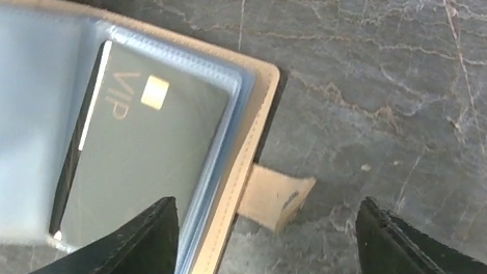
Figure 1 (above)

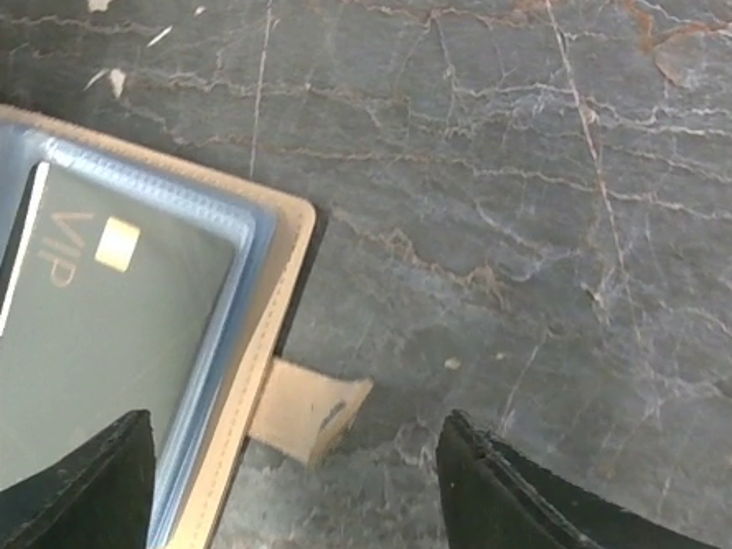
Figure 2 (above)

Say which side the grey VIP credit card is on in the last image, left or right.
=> left
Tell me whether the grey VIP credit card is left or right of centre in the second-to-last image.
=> left
